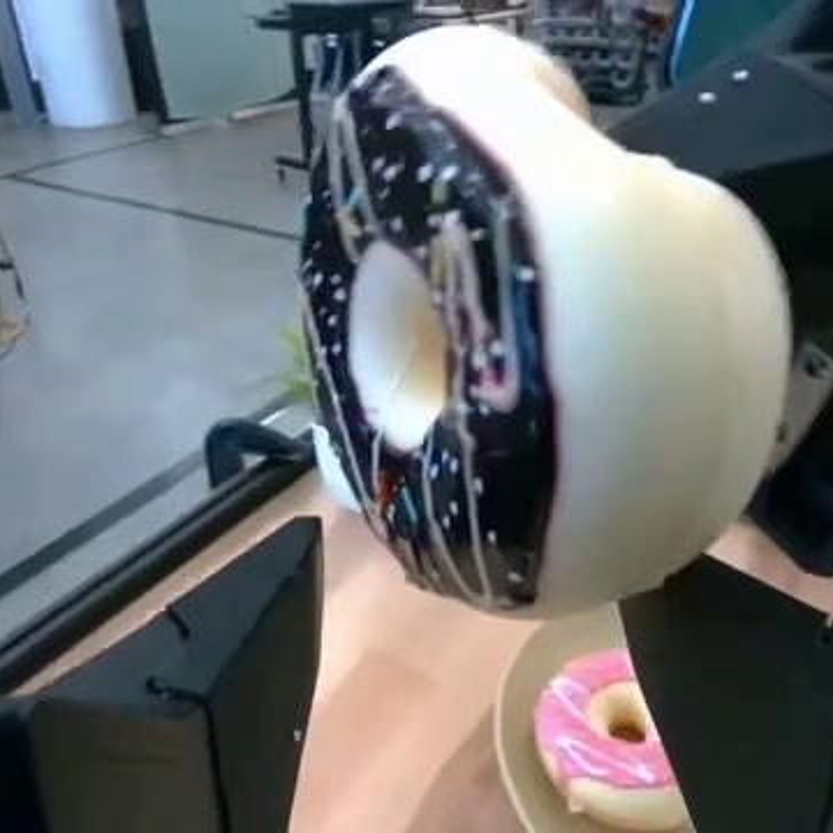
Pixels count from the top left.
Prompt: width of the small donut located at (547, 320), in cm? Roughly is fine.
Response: 7 cm

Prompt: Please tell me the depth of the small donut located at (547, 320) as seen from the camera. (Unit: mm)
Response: 65 mm

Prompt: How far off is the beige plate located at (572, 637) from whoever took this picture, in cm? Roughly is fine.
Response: 39 cm

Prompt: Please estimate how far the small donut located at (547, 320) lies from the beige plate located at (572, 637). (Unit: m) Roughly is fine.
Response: 0.35 m

